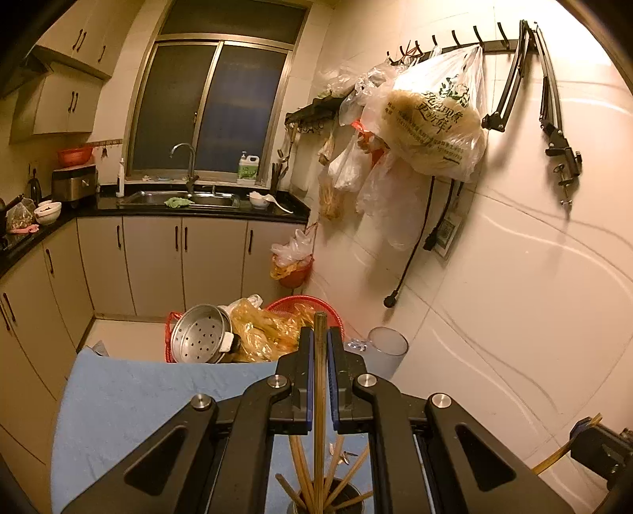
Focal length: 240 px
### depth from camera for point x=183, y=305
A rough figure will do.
134 cm.

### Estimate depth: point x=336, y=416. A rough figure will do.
6 cm.

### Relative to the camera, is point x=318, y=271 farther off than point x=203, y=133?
No.

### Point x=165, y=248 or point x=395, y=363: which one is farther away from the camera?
Point x=165, y=248.

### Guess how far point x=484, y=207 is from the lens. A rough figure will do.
40 cm.

